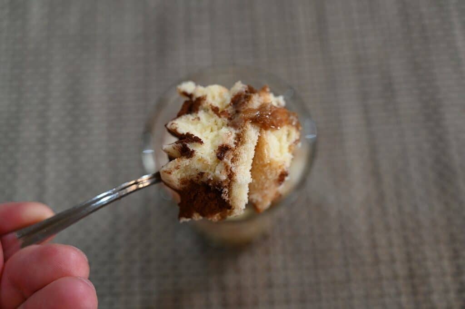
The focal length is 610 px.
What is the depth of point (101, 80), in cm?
32.1
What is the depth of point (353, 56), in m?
0.326
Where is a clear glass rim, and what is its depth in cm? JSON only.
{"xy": [213, 70], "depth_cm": 27.8}
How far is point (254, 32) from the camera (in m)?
0.331
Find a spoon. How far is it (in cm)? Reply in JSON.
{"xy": [80, 211], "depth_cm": 23.5}
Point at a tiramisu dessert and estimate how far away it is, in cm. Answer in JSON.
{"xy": [228, 149], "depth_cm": 22.1}
